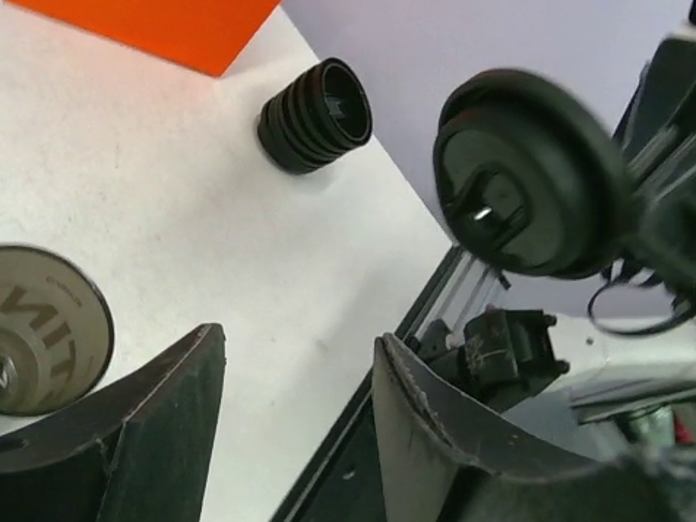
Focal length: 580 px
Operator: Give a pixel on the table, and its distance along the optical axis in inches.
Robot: column 231, row 262, 19.9 inches
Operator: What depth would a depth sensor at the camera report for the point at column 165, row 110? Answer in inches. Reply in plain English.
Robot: The point at column 165, row 110 sits about 20.8 inches away.
